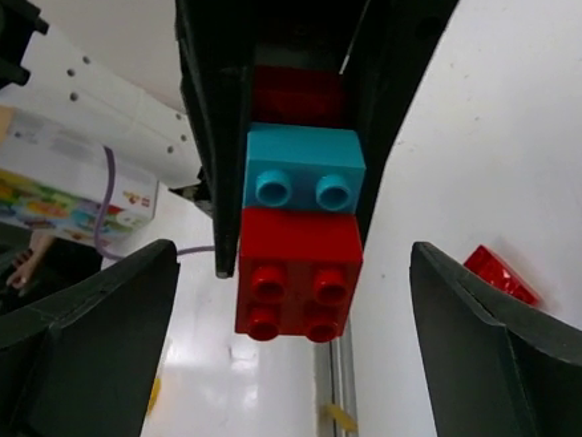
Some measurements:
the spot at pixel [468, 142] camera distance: 18 in
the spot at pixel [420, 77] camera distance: 6 in
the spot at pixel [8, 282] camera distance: 102 in
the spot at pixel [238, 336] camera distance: 25 in
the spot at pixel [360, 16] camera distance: 7 in
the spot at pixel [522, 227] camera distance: 16 in
